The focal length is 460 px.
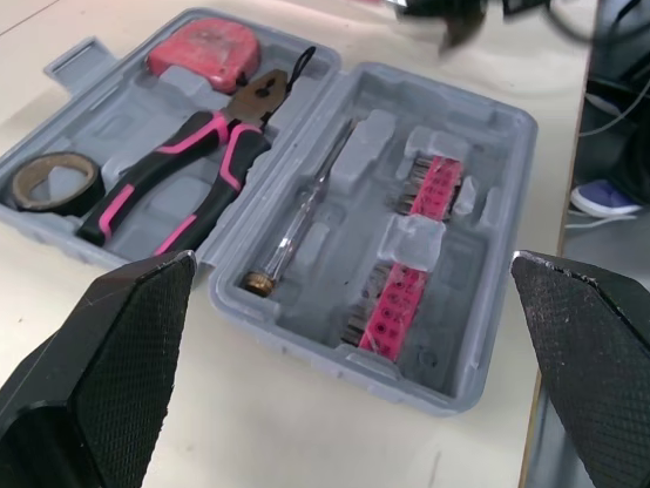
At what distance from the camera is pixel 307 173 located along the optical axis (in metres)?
0.247

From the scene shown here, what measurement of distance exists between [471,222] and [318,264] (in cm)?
8.4

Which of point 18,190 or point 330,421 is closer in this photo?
point 330,421

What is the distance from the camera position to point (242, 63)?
0.948 feet

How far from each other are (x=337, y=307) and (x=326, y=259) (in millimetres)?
25

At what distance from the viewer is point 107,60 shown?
27.3cm

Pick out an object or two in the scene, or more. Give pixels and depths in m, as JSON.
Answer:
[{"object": "red tape measure", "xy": [204, 49], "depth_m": 0.290}, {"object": "slim screwdriver", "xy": [298, 218], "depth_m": 0.234}, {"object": "pink-and-black pliers", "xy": [162, 163], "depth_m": 0.239}]

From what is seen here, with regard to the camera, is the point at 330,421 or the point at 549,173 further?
the point at 549,173

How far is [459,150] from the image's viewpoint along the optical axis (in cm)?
26.4

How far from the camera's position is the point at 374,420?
0.625ft

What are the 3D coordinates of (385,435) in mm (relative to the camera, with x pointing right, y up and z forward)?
(24, -77, 188)

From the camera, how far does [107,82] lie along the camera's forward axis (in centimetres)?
26.7

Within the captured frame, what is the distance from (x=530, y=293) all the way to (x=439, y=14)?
28.2cm

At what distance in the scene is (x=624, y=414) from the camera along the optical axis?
0.068m

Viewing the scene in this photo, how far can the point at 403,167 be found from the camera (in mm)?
262

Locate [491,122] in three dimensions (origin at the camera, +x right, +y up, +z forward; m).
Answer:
(0.103, 0.076, 0.289)

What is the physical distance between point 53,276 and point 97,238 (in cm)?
2.5

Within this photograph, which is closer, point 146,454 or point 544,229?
point 146,454
